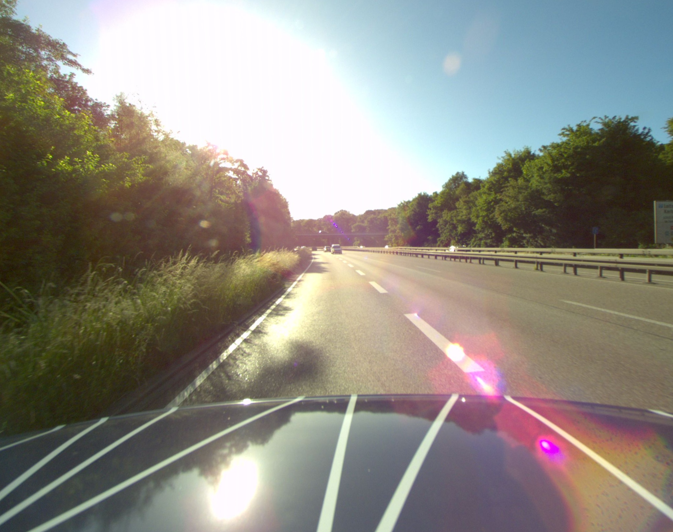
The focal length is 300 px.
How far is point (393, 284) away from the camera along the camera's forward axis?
1277 cm

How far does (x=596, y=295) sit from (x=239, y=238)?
65.6ft

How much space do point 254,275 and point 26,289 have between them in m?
4.69

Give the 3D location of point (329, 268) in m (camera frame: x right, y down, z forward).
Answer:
(-0.38, 0.14, 21.61)

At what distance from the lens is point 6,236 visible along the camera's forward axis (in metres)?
6.66

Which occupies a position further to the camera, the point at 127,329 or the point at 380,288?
the point at 380,288

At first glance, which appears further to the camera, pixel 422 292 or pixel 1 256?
pixel 422 292

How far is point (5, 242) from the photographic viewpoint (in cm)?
646

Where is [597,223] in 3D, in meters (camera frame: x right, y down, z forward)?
(25.50, -4.18, 27.31)

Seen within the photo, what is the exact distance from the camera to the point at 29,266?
6458 mm

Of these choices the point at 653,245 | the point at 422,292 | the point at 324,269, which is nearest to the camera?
the point at 422,292

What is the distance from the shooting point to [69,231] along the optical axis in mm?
7965

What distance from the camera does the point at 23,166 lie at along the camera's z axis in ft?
23.0

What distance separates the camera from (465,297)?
29.3ft

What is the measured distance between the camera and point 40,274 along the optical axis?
6965mm

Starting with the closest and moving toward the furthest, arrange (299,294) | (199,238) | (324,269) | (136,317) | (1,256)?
(136,317), (1,256), (299,294), (199,238), (324,269)

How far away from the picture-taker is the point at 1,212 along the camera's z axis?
6520mm

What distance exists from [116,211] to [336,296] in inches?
289

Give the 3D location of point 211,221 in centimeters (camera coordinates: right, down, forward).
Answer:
(-707, -262, 1748)

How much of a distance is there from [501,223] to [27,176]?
43135 mm

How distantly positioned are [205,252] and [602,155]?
3676 cm

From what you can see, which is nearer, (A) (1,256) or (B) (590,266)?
(A) (1,256)

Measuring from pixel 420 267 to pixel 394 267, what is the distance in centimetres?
176
